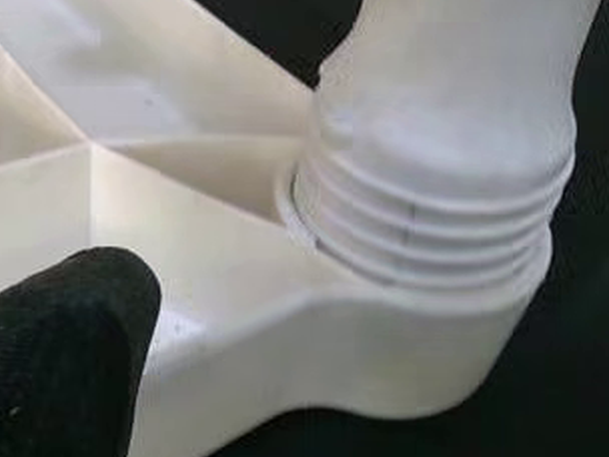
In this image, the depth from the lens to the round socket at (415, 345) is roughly 17.8 cm.
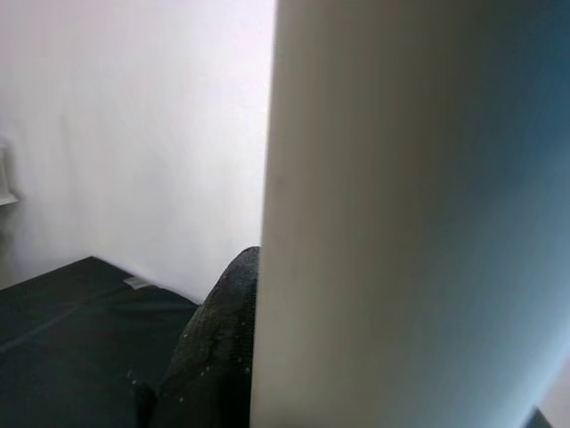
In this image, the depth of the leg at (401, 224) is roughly 5.2 cm.
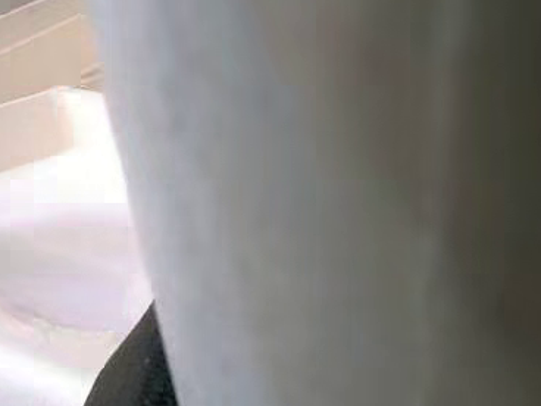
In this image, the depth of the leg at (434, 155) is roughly 4.6 cm.
